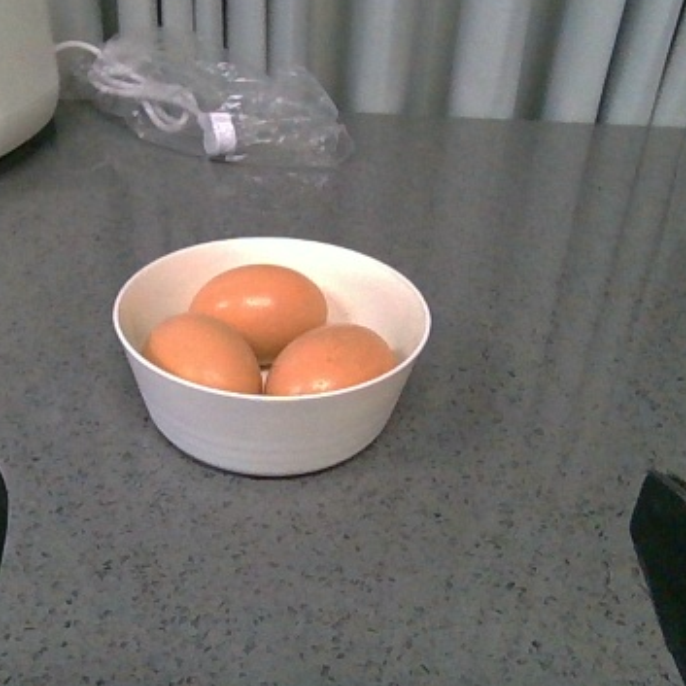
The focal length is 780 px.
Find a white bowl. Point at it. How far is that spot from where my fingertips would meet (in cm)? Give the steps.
Where the fingertips would meet: pixel (305, 494), depth: about 10.0 cm
White bowl: pixel (257, 436), depth: about 25.5 cm
Ahead = object depth - fingertip depth = 25.5 - 10.0 = 15.5 cm
Right of the fingertips: about -0.4 cm
Down from the fingertips: about 1.6 cm
Total distance = sqrt(ahead^2 + right^2 + down^2) = sqrt(15.5^2 + (-0.4)^2 + 1.6^2) = 15.6 cm
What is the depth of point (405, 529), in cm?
25.7
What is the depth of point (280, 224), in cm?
47.4
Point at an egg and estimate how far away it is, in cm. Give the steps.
Position in the image: (331, 358)
Edges: (268, 371), (388, 344)
Span in pixels = sqrt((388 - 268)^2 + (371 - 344)^2) = 123 px
Physical span: about 4.5 cm
Distance = focal length * physical span / span in pixels = 780 * 4.5 / 123 = 28.5 cm
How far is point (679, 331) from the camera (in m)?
0.371
